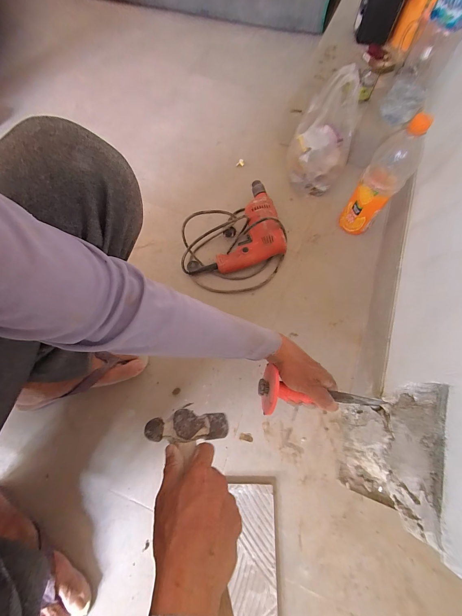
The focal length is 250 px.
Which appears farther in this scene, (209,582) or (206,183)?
(206,183)

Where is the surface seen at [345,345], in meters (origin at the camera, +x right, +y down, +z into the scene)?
(0.253, 0.082, 0.553)

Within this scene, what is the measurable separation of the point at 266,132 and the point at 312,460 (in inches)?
36.51

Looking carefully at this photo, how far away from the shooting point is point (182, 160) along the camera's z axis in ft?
2.463

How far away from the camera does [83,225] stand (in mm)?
229

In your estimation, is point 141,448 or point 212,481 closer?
point 212,481

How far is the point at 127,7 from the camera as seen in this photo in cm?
105.7

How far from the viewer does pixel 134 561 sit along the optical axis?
40.6cm

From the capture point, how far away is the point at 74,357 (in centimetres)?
39.2

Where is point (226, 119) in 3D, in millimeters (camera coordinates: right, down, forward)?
(-16, -641, 850)

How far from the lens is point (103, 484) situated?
444 millimetres

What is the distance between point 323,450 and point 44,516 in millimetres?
494

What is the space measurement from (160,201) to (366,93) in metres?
0.663

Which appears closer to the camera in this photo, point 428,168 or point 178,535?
point 178,535

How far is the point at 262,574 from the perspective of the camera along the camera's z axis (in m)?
0.392

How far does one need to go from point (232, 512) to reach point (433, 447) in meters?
0.228

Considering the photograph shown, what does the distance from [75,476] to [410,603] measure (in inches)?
22.72

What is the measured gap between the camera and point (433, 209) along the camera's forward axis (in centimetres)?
44.7

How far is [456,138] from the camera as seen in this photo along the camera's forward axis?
1.617ft

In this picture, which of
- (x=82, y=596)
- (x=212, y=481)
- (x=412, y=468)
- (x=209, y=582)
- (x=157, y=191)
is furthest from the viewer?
(x=157, y=191)

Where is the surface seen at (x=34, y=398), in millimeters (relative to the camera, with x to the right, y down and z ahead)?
(-352, 162, 450)

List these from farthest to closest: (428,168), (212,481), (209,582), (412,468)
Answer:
1. (428,168)
2. (412,468)
3. (212,481)
4. (209,582)

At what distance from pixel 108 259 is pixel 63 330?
0.251 ft
